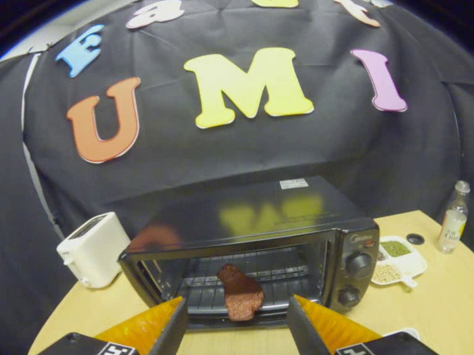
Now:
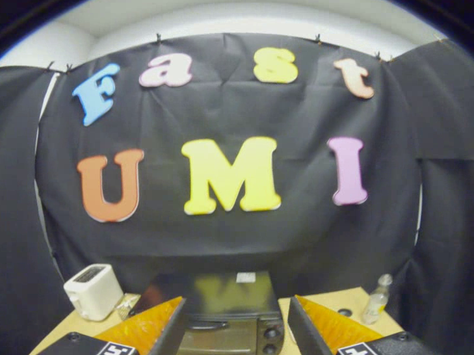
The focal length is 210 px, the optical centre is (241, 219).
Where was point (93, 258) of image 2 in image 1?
[94, 209]
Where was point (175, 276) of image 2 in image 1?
[192, 204]
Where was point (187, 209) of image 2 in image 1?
[200, 123]
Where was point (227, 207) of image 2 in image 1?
[250, 114]
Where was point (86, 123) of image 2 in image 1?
[73, 75]
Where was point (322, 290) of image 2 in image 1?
[380, 213]
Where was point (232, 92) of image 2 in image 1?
[232, 16]
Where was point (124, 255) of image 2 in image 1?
[129, 196]
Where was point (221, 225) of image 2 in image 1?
[244, 139]
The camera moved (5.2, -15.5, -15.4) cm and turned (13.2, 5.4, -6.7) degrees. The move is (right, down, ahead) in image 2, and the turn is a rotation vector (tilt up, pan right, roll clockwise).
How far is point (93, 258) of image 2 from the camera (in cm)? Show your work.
Same point in image 1: (94, 209)
Lens distortion: too large to triangulate
Depth by eye ≈ 71.1 cm
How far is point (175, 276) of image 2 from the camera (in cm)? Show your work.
Same point in image 1: (192, 204)
Lens distortion: too large to triangulate
Depth by eye ≈ 57.0 cm
